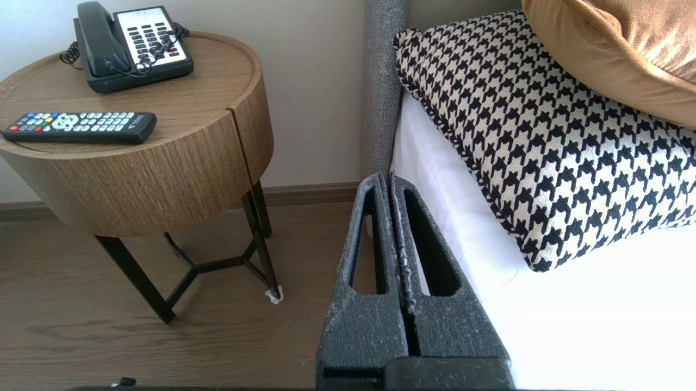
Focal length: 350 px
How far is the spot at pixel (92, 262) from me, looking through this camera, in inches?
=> 43.1
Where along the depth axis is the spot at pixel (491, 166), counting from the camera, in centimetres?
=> 35.2
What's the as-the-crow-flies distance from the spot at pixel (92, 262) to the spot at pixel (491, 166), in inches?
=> 48.5
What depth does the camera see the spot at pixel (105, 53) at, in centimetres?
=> 47.6
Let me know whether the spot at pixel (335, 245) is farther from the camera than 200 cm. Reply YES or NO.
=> NO
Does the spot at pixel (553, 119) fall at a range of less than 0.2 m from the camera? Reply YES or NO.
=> NO
